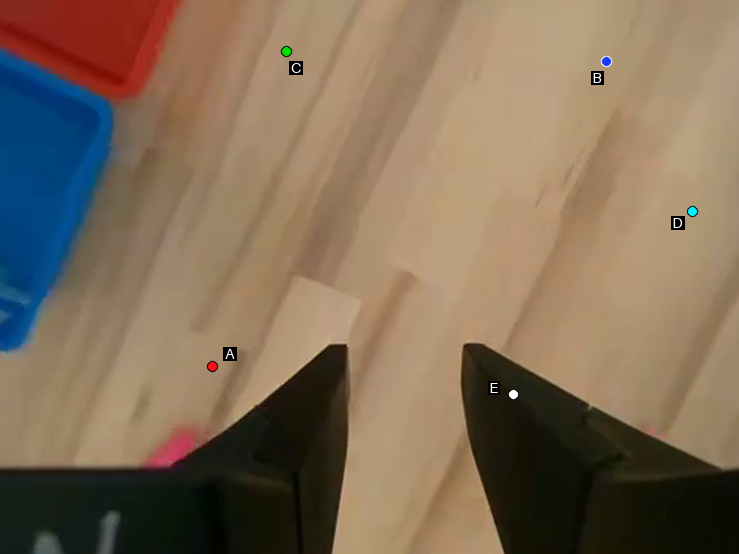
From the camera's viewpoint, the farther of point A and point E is point A.
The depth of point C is 27 centimetres.
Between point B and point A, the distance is 29 centimetres.
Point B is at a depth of 30 centimetres.
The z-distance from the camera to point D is 32 centimetres.
